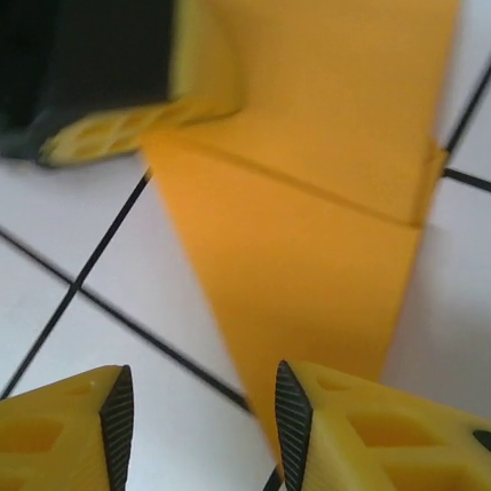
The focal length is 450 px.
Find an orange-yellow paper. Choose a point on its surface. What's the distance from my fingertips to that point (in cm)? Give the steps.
Where the fingertips would meet: at (205, 388), depth ≈ 9.3 cm
Orange-yellow paper: at (299, 196), depth ≈ 15.9 cm
Ahead = object depth - fingertip depth = 15.9 - 9.3 = 6.6 cm
Right of the fingertips ≈ 3.4 cm
Down from the fingertips ≈ -4.3 cm
Distance = sqrt(ahead^2 + right^2 + down^2) = sqrt(6.6^2 + 3.4^2 + (-4.3)^2) = 8.6 cm
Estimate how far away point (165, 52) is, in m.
0.12
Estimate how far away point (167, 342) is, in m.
0.16
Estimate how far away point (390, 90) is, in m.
0.16
